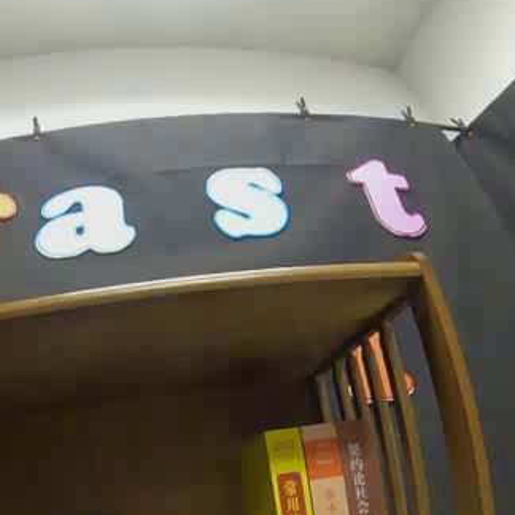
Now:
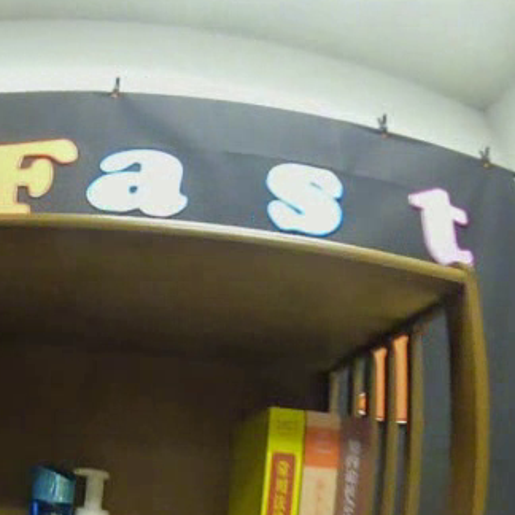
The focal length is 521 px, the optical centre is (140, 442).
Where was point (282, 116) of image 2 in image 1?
[204, 122]
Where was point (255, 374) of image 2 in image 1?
[242, 394]
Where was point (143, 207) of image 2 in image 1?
[94, 246]
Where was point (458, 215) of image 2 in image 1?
[398, 181]
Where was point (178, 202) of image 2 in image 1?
[127, 234]
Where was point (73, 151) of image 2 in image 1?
[11, 204]
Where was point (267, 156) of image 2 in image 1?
[201, 166]
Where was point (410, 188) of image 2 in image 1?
[346, 165]
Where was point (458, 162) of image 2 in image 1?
[384, 128]
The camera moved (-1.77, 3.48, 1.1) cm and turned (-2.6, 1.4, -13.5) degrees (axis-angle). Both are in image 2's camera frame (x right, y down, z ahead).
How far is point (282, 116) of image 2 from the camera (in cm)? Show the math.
In image 1: (204, 122)
Lens distortion: too large to triangulate
Depth ≈ 112.5 cm
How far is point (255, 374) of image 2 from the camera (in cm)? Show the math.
In image 1: (242, 394)
Lens distortion: too large to triangulate
Depth ≈ 73.0 cm
